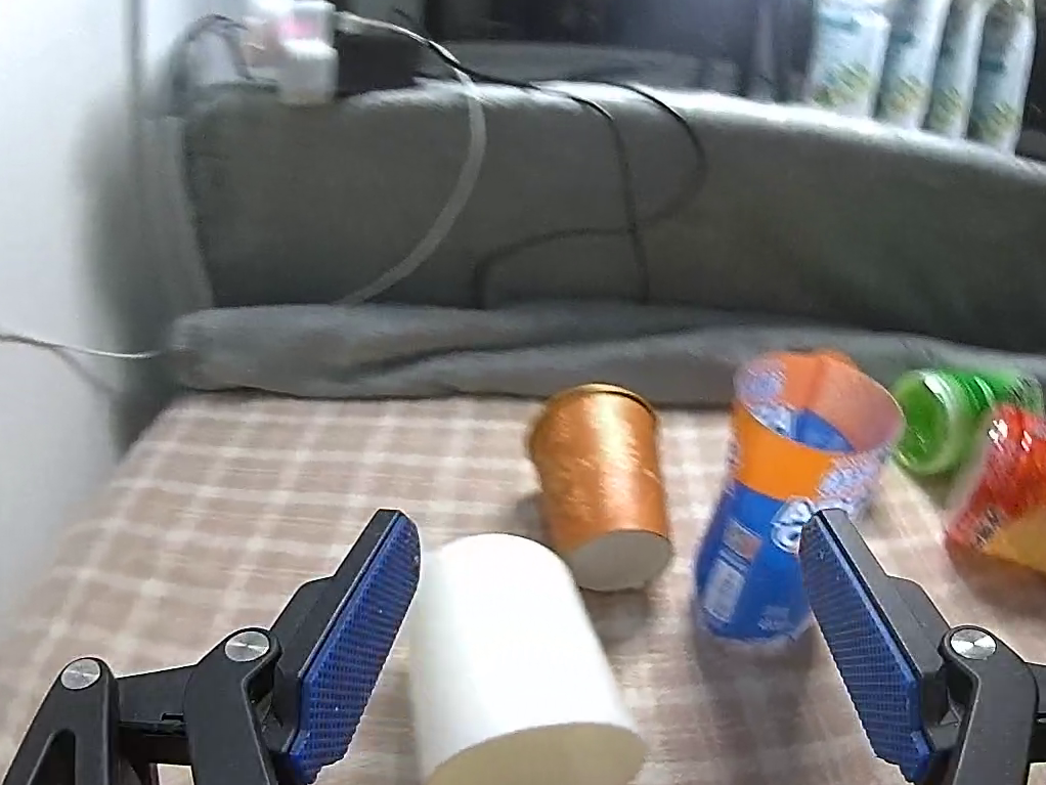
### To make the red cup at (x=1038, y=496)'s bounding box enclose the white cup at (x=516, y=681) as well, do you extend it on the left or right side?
Left.

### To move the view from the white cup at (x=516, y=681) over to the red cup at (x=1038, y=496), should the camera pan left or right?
Right.

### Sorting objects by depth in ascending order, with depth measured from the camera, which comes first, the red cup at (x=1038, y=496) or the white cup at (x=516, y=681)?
The white cup.

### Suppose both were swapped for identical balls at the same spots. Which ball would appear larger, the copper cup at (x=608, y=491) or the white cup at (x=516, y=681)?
The white cup.

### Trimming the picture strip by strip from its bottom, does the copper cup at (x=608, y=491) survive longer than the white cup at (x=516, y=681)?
Yes.

